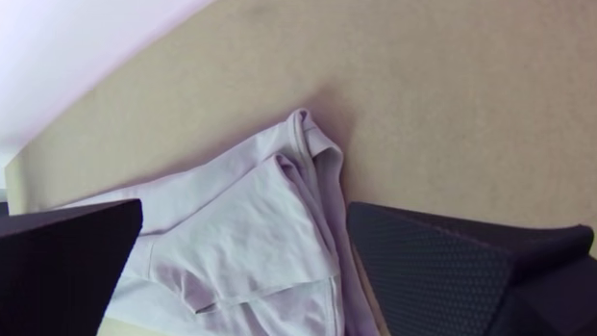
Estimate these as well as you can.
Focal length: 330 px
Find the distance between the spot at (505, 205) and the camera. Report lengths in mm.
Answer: 201 mm from the camera.
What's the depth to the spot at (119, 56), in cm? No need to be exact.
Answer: About 37 cm.
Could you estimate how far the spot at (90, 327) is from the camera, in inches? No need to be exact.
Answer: Approximately 3 in.
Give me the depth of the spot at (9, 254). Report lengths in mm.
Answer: Maybe 41 mm.
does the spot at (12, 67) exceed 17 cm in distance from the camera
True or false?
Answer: true
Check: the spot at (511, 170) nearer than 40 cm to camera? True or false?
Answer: true
